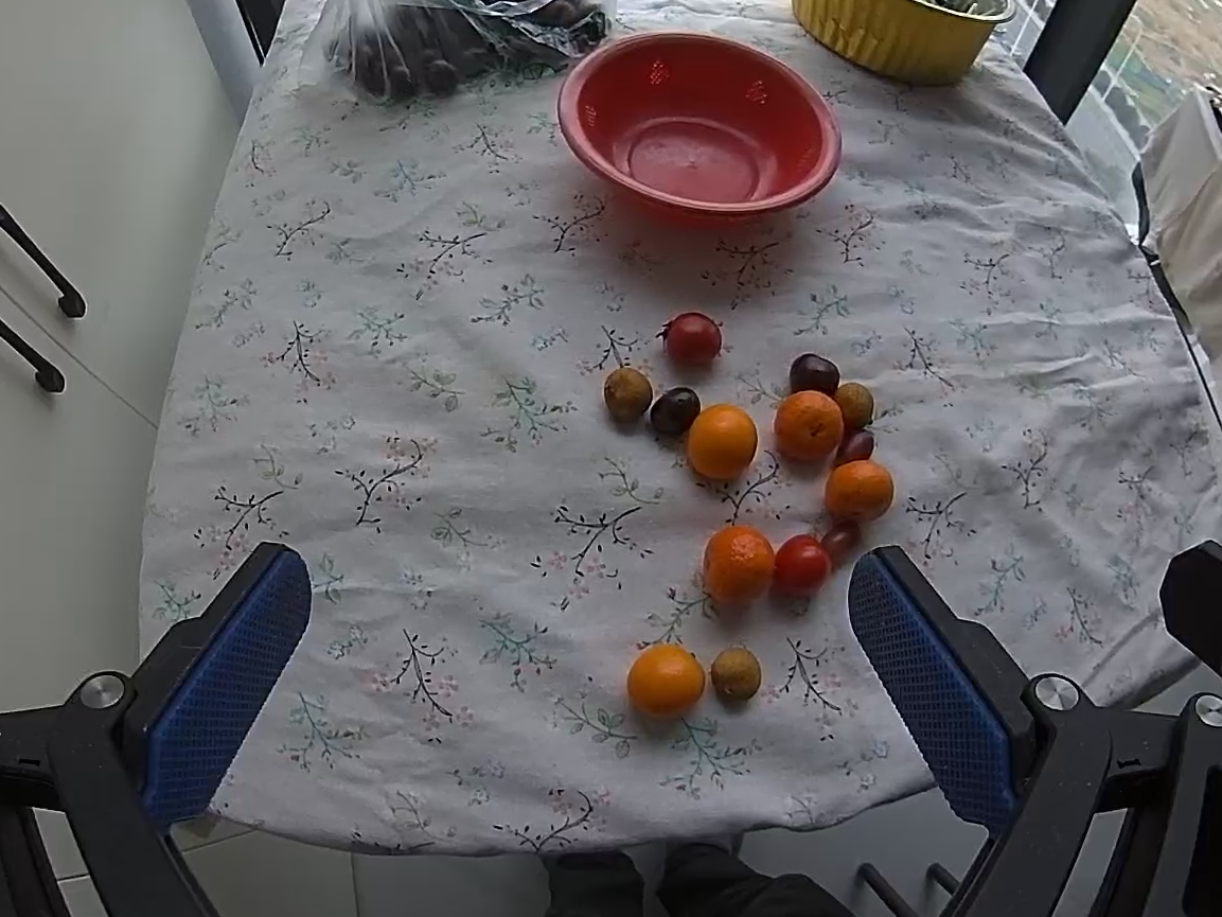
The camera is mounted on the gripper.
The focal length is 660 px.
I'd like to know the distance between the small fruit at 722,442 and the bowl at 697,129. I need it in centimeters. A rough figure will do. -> They're about 27 centimeters apart.
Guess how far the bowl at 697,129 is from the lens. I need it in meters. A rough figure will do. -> 0.49 meters, roughly.
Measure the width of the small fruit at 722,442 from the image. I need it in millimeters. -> Just about 38 millimeters.
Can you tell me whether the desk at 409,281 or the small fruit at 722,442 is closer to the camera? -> The closer one is the small fruit.
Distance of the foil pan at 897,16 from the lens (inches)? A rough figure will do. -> Somewhere near 18 inches.
